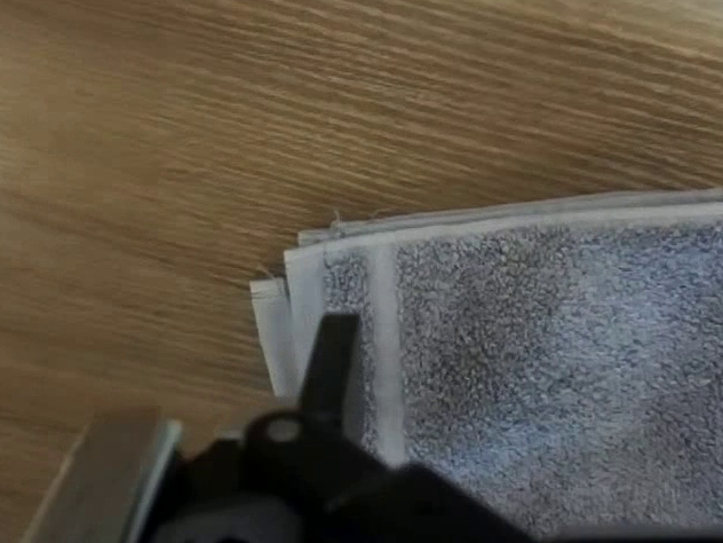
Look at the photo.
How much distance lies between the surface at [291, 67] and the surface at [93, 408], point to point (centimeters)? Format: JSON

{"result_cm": 16.2}

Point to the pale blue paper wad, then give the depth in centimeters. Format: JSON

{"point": null, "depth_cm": null}

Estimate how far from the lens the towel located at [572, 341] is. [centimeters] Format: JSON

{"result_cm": 30.6}

